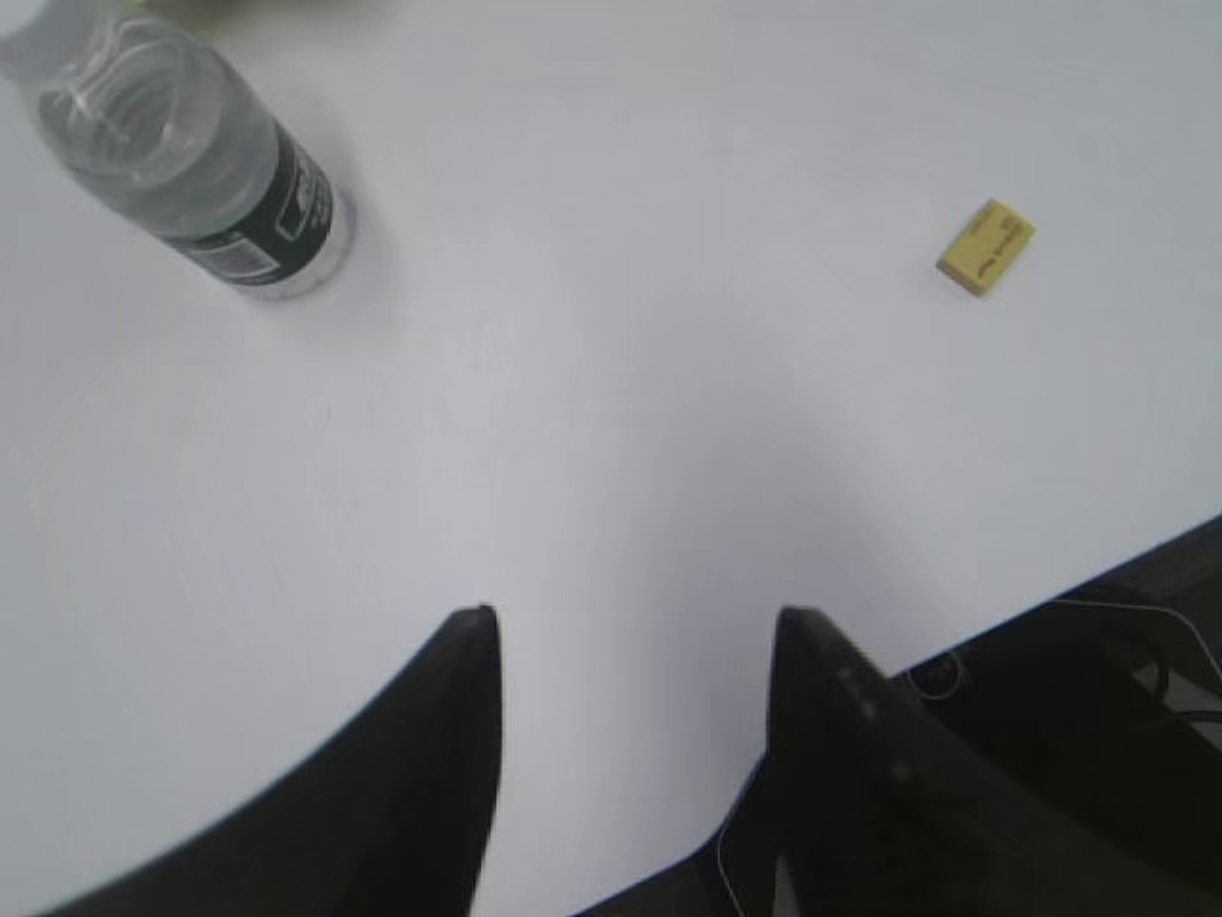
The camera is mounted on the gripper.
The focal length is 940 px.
| true width of the yellow eraser | 21 mm. |
| the yellow eraser measured length | 33 mm. |
